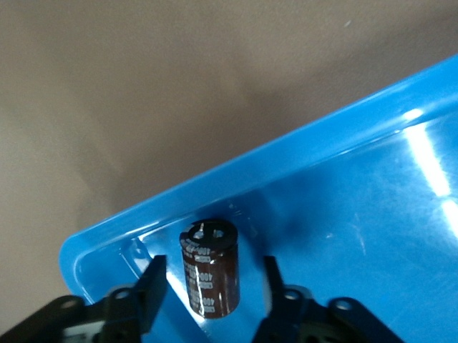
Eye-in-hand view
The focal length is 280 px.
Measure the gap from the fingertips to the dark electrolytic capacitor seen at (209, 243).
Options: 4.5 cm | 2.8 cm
4.5 cm
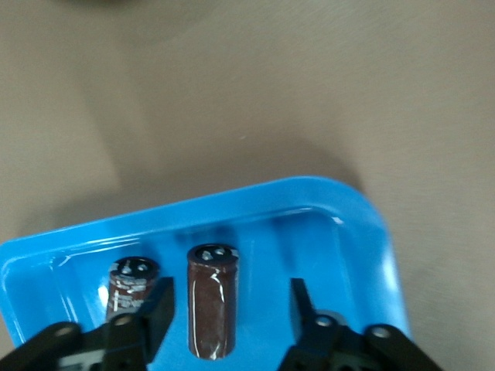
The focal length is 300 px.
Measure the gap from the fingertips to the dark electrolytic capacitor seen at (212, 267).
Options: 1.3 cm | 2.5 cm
2.5 cm
